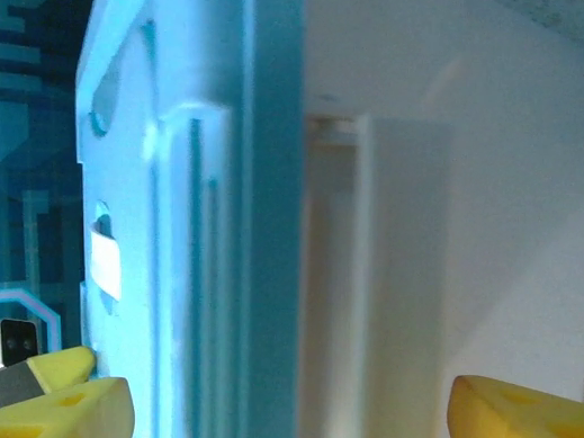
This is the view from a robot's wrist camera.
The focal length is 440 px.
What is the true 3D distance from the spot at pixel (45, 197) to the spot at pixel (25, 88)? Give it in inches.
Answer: 6.4 inches
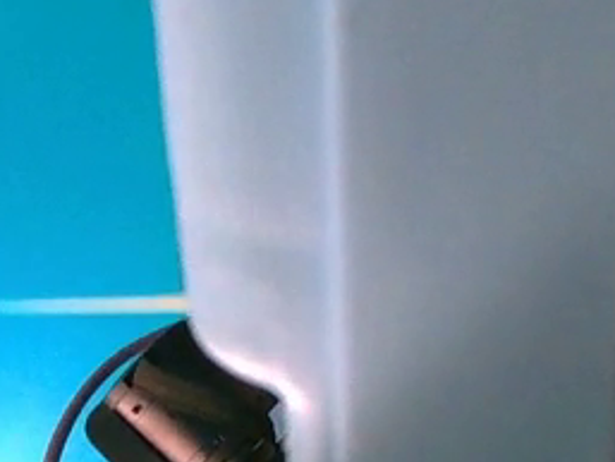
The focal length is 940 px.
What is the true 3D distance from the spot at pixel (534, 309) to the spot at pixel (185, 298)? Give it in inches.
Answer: 25.6 inches
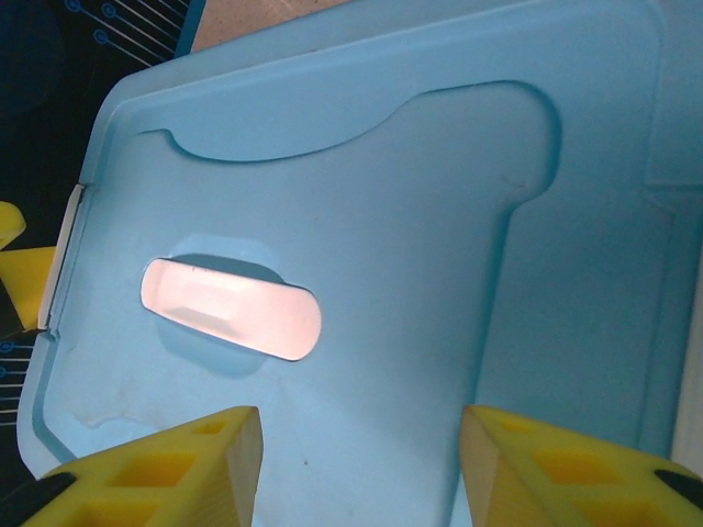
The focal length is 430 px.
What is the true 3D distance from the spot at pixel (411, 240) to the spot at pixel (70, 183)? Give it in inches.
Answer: 24.0 inches
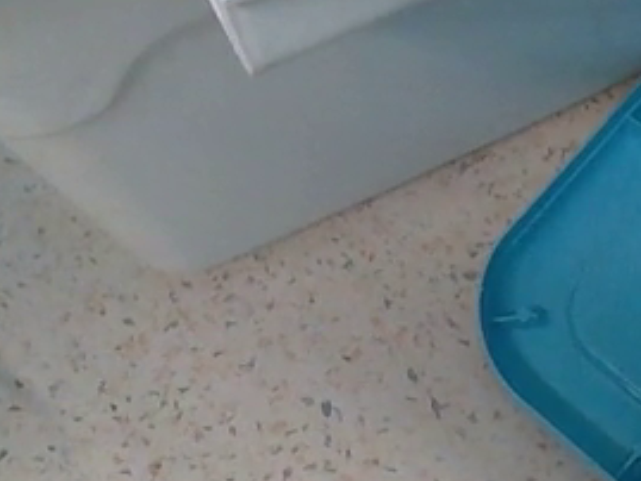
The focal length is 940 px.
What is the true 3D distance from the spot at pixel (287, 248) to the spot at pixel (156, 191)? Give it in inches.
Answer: 2.7 inches
